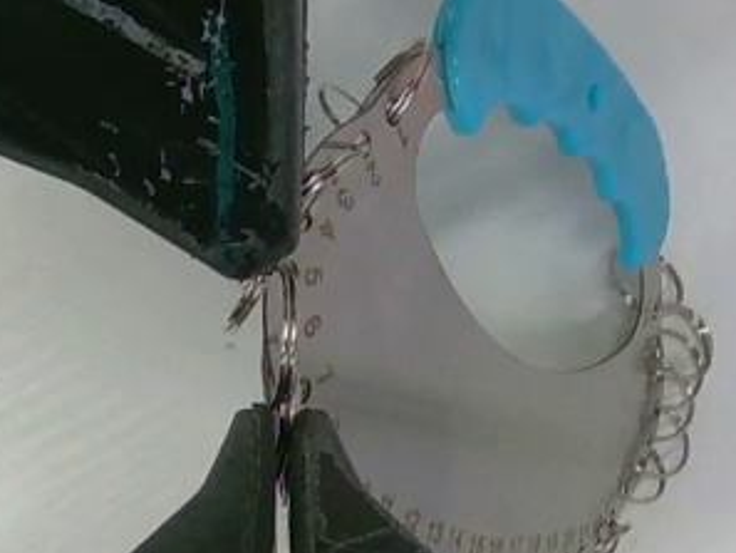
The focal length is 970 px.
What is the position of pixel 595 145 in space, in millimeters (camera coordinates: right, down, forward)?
(50, -29, 221)

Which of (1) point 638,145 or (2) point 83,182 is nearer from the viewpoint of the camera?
(2) point 83,182

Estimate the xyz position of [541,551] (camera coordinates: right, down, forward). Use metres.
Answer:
(0.039, 0.061, 0.216)

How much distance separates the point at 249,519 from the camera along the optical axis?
0.318 ft

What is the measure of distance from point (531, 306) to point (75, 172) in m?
0.17

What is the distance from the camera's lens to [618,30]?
0.28 m

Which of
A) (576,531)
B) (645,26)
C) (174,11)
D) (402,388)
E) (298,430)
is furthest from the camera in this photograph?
(645,26)

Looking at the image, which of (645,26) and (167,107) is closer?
(167,107)

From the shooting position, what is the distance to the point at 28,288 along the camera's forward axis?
0.23m

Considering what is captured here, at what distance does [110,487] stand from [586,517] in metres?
0.12

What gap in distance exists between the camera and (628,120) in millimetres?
231

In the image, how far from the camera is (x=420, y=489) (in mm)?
173

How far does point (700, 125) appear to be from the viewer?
287 mm

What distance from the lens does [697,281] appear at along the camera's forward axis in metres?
0.28

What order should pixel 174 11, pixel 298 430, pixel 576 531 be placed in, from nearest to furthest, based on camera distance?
pixel 174 11 < pixel 298 430 < pixel 576 531

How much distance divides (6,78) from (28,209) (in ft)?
0.43

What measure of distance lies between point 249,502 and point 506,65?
0.11 meters

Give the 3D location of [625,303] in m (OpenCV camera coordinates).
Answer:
(0.072, 0.008, 0.278)

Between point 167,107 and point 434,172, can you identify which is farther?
point 434,172

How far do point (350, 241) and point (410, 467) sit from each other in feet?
0.14

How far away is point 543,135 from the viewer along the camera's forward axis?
0.27 m

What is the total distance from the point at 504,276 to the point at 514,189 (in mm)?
24

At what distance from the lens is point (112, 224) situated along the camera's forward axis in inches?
9.24
